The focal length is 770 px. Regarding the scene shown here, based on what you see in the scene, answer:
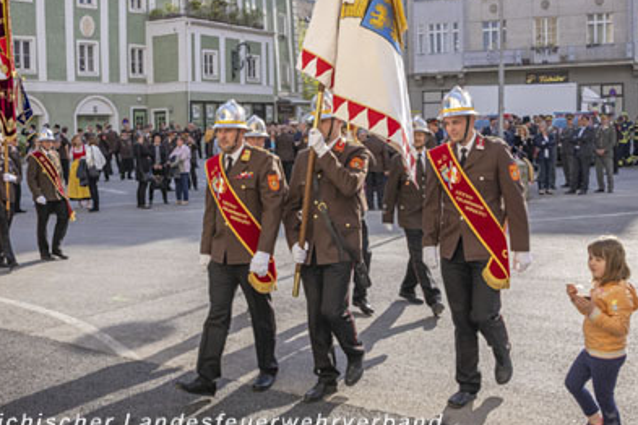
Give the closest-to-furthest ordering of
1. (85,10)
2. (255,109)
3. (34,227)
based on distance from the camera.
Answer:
(34,227), (85,10), (255,109)

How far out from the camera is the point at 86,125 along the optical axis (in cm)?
4083

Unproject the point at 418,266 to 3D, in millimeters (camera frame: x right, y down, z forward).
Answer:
(1015, 555, 8201)

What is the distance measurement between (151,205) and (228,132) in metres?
14.3

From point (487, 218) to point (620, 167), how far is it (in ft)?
85.0

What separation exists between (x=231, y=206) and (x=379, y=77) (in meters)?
1.55

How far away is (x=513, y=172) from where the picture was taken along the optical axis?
5635 mm

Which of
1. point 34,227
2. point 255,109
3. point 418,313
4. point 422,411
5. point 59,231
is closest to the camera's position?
point 422,411

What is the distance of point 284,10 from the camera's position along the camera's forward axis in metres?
56.2

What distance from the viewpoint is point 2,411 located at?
527 centimetres

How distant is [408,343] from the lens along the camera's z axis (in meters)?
6.99

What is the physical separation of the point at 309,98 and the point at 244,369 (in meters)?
66.7

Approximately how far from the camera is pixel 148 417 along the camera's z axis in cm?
520

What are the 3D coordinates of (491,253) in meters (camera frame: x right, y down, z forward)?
(1.18, 0.28, 5.51)

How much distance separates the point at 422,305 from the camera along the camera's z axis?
27.7 ft

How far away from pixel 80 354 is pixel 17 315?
176cm

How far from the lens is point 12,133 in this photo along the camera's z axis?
1168 cm

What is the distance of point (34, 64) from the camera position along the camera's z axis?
124 ft

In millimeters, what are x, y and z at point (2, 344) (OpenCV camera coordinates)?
(-2861, 1198, 6836)

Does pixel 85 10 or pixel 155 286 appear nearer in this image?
pixel 155 286

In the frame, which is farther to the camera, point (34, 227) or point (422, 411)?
point (34, 227)

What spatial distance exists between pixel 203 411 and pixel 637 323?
169 inches

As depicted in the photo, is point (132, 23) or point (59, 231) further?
point (132, 23)
